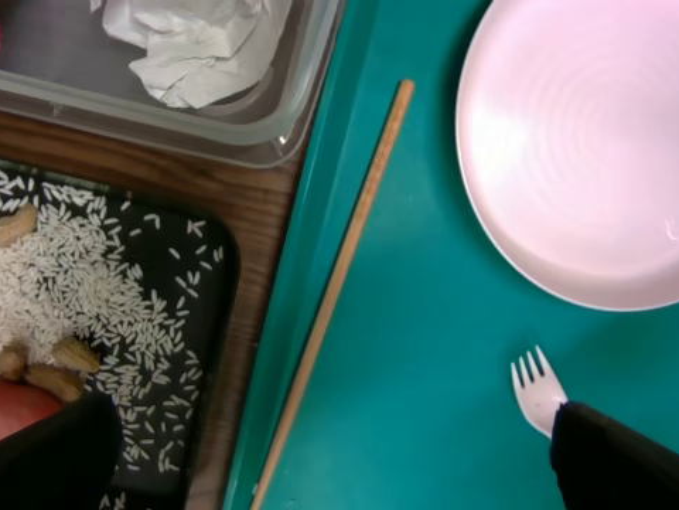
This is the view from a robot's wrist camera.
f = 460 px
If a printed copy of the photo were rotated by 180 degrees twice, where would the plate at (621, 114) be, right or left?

right

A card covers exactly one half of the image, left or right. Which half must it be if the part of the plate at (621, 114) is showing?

left

